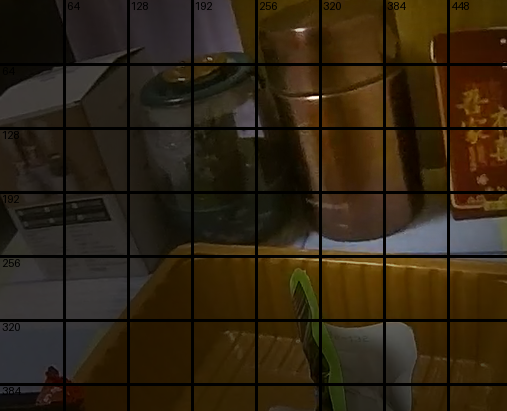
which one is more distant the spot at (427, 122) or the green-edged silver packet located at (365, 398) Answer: the spot at (427, 122)
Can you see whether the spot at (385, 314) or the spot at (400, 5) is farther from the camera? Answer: the spot at (400, 5)
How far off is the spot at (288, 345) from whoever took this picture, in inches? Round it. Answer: about 16 inches
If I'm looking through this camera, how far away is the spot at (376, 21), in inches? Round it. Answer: about 16 inches
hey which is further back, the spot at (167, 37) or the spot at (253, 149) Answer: the spot at (167, 37)
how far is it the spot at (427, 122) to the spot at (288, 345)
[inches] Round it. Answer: about 10 inches
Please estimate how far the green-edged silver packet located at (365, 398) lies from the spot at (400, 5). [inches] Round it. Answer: about 17 inches
